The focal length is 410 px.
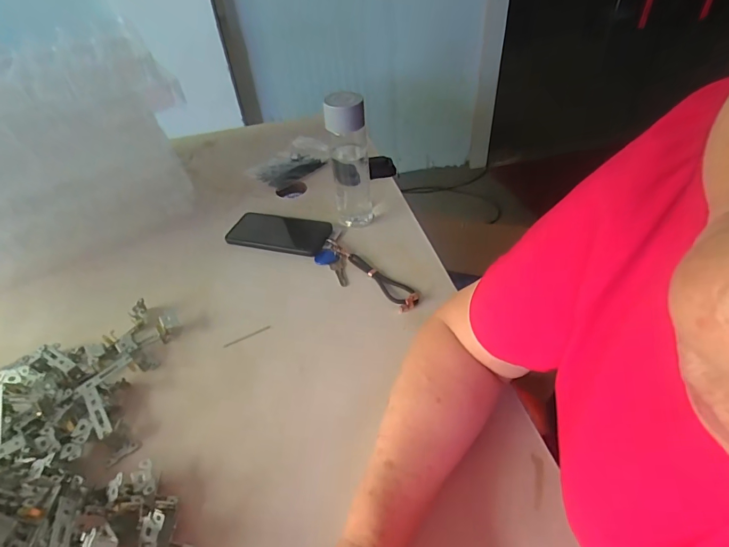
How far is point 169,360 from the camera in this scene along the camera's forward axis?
20.06 inches

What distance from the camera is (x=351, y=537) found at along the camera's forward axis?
295 mm

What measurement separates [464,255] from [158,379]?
1.036 m

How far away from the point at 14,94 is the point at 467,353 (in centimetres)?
61.0

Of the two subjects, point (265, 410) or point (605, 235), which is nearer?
point (605, 235)

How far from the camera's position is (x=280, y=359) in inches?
19.38

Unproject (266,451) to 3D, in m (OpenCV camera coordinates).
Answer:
(-0.100, 0.182, 0.417)

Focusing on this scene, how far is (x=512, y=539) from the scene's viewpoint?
335mm

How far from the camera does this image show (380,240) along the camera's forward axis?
64.6 centimetres

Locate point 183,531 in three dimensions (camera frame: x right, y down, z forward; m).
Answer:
(-0.162, 0.231, 0.365)

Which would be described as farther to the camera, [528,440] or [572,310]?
[528,440]

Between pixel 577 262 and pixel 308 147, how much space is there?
738 mm

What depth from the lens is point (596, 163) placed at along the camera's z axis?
2.225 m

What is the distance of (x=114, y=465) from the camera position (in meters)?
0.408

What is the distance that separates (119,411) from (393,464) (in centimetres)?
32.6

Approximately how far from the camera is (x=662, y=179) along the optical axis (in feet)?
0.681

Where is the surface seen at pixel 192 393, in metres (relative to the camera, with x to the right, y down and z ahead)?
(-0.196, 0.137, 0.466)

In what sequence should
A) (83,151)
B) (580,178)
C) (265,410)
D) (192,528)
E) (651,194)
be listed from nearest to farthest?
(651,194) → (192,528) → (265,410) → (83,151) → (580,178)

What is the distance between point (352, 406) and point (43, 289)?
20.46 inches

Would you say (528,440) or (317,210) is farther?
(317,210)

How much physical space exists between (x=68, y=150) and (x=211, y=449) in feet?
1.498

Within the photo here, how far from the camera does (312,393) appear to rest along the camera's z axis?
451 millimetres

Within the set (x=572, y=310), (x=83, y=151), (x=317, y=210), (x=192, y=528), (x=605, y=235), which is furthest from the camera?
(x=317, y=210)
